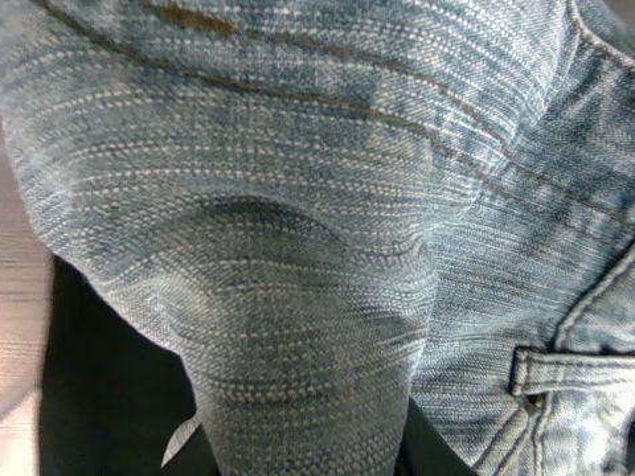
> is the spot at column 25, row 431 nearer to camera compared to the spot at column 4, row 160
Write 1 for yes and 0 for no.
0
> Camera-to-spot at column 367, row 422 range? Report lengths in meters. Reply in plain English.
Approximately 0.066 meters.
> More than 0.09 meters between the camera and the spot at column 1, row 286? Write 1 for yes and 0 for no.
1
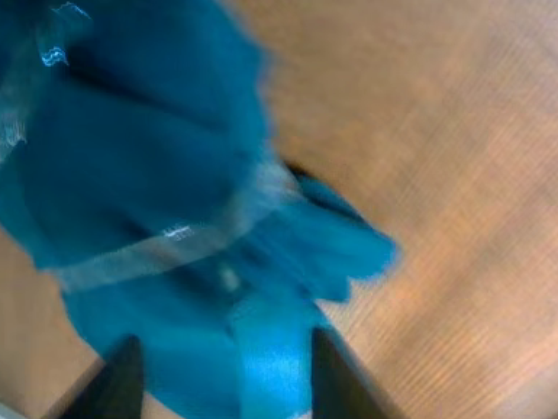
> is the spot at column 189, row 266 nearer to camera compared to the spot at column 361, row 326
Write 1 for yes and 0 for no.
1
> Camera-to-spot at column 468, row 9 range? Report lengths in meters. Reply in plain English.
Approximately 0.144 meters.
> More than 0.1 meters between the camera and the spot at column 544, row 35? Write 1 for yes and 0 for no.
1
